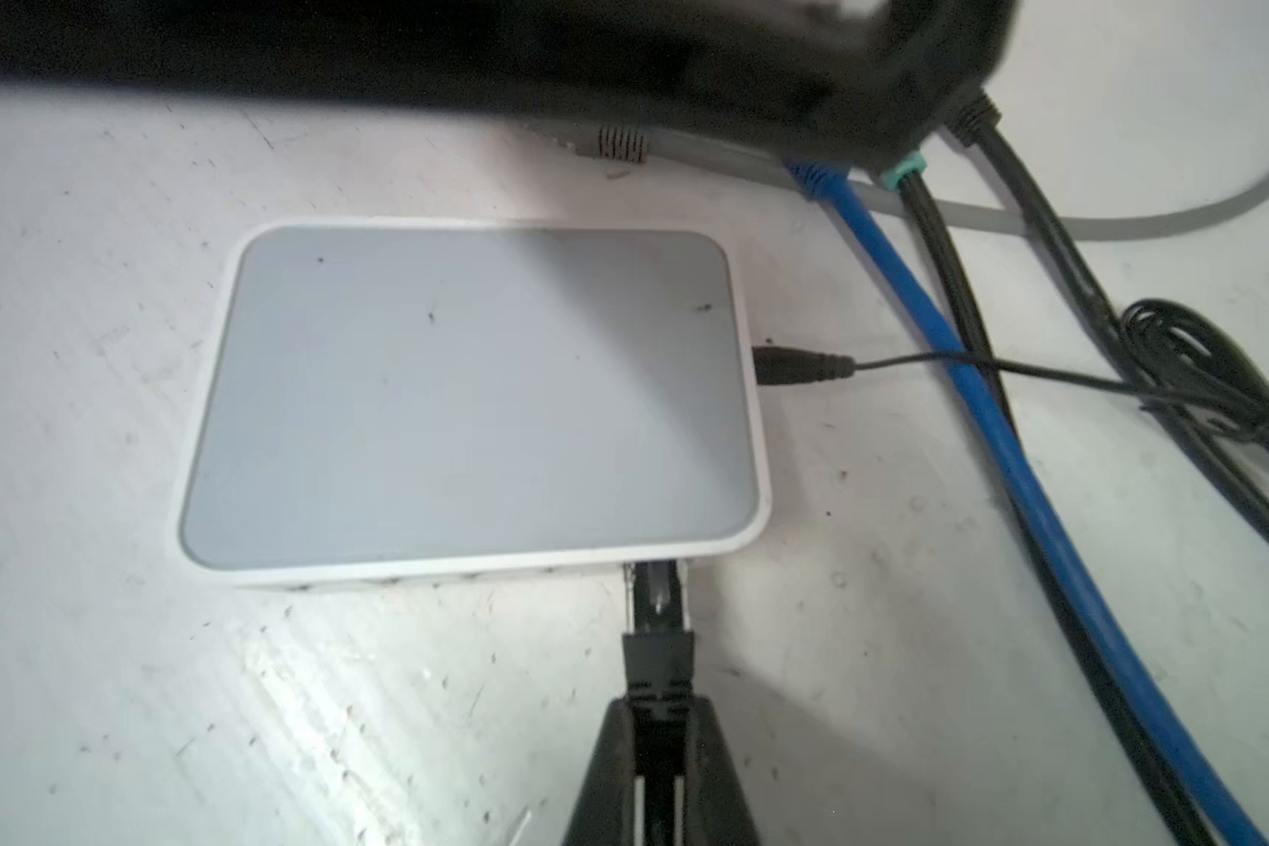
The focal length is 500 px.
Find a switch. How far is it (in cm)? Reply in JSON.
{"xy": [474, 401], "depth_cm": 9.6}
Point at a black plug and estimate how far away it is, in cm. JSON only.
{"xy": [655, 661], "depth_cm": 8.7}
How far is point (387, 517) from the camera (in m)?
0.089
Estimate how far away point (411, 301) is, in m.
0.105
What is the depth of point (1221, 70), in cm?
19.9
